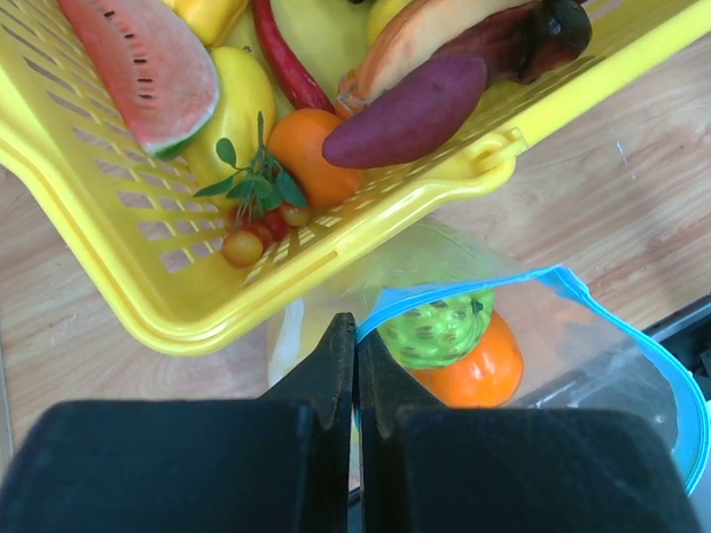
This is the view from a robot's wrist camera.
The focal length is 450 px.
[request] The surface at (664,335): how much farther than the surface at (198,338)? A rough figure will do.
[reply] ~296 mm.
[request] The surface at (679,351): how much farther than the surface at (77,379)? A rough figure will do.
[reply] ~74 mm.
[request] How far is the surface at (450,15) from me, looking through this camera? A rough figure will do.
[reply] ~302 mm.
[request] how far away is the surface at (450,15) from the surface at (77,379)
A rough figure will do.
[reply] ~409 mm.
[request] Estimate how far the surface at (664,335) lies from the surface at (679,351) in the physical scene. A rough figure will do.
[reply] ~21 mm.
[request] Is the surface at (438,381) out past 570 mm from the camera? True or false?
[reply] False.
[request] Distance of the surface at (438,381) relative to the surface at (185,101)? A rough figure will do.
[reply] ~241 mm.
